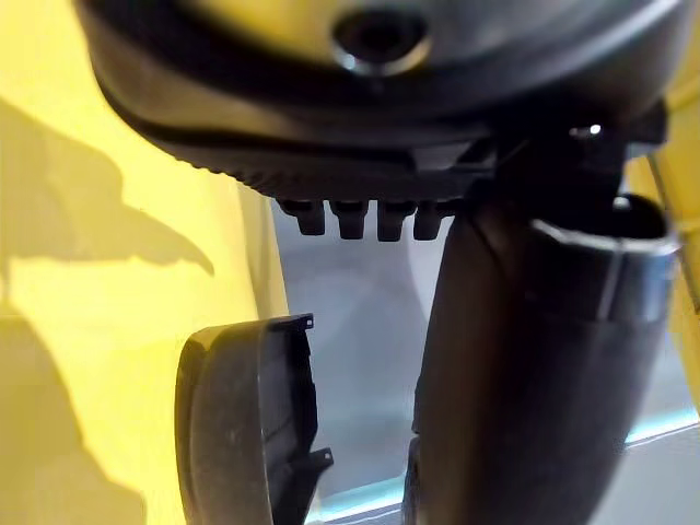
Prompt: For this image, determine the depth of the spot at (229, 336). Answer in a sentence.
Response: The spot at (229, 336) appears at a camera distance of 19.0 cm.

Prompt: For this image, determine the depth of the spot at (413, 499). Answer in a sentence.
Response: The spot at (413, 499) appears at a camera distance of 7.3 cm.

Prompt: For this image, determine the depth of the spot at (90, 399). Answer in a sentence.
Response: The spot at (90, 399) appears at a camera distance of 11.5 cm.

